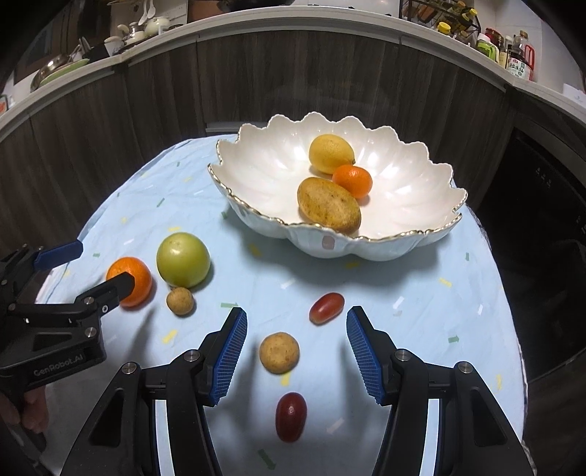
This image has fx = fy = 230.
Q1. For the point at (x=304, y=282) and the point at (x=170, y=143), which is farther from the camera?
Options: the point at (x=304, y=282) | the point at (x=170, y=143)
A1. the point at (x=170, y=143)

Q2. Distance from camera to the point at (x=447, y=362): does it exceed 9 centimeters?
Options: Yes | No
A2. Yes

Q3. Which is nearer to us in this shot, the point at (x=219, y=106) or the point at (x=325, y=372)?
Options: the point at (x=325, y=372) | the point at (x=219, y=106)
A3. the point at (x=325, y=372)

